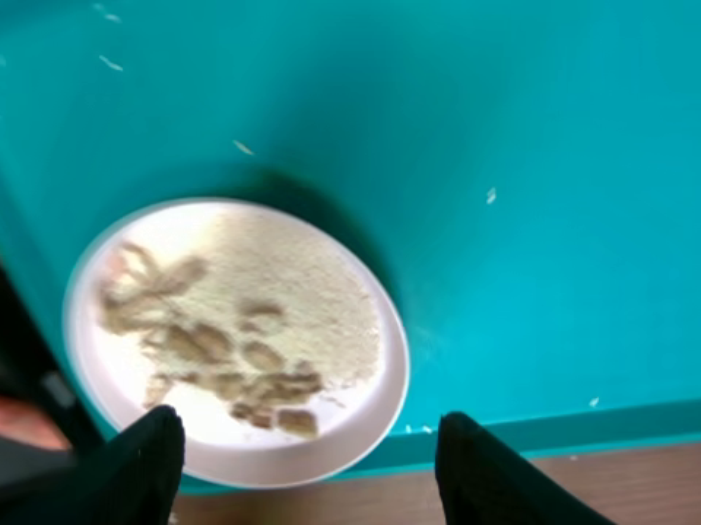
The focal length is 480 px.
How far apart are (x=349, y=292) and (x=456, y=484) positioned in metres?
0.163

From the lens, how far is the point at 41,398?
275 millimetres

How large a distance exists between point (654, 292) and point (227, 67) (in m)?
0.238

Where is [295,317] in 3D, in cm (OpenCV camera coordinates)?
(-3.0, 2.9, 25.2)

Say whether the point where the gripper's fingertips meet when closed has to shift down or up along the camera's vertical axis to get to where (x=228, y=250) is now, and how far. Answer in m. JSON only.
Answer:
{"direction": "up", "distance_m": 0.040}

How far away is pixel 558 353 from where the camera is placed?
0.267 m

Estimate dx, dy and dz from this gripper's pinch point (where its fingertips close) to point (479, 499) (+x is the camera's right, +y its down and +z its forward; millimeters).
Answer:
(29, 4, -18)

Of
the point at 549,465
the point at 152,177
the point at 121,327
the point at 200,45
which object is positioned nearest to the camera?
the point at 200,45

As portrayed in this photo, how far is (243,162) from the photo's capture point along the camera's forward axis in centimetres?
23.1

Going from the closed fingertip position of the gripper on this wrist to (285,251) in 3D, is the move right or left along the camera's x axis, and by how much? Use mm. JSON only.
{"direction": "left", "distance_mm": 24}

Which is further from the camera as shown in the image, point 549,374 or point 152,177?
point 549,374

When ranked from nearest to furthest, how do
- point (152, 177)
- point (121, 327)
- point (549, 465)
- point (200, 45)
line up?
point (200, 45) → point (152, 177) → point (121, 327) → point (549, 465)

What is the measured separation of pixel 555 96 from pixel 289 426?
0.226 meters

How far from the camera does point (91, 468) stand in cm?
6.4

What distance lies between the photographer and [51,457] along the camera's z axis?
12.14 inches

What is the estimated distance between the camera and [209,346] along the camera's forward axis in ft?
0.834

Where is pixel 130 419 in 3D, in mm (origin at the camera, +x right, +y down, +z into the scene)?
(-136, 97, 282)

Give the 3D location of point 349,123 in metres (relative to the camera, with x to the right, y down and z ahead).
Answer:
(-0.001, -0.065, 0.223)

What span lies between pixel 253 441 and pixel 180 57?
225mm

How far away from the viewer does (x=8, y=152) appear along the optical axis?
23.4 centimetres

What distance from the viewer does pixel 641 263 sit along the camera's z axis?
24.6 centimetres

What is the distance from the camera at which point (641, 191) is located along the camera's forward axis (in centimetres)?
23.2

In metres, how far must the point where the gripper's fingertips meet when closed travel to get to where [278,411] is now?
0.199

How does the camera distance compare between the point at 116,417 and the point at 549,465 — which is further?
the point at 549,465

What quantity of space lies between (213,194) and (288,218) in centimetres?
4.5

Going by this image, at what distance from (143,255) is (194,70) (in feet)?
0.321

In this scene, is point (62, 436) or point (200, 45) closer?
point (200, 45)
